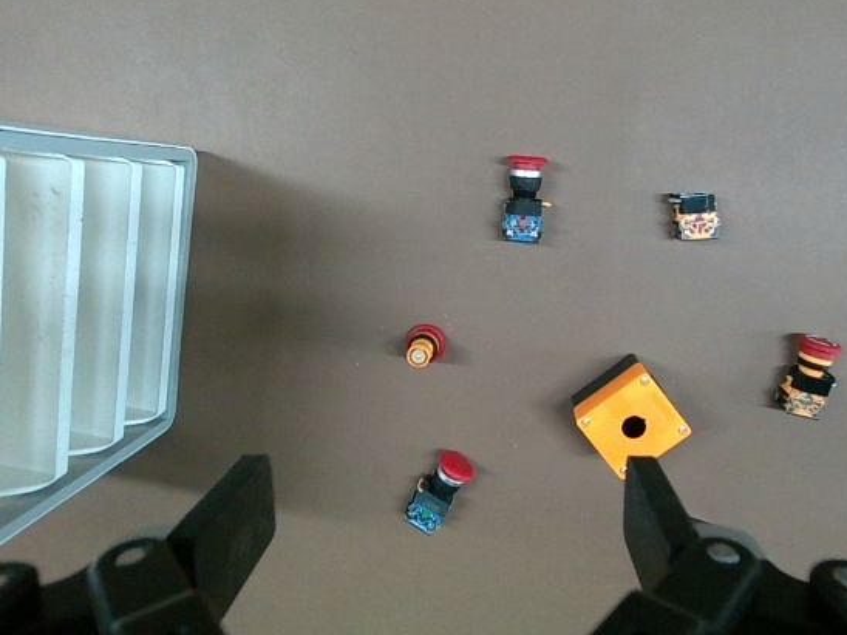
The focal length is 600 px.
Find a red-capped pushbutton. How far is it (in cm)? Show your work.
Position in the image: (455, 468)
Opposite edges: (439, 461), (472, 478)
Apparent span = sqrt((472 - 439)^2 + (478 - 461)^2) = 37 px
True span ≈ 3.8 cm
Distance = focal length * true span / apparent span = 600 * 3.8 / 37 = 61.6 cm
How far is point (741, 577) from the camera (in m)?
0.100
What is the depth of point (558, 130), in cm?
55.5
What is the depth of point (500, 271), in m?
0.577
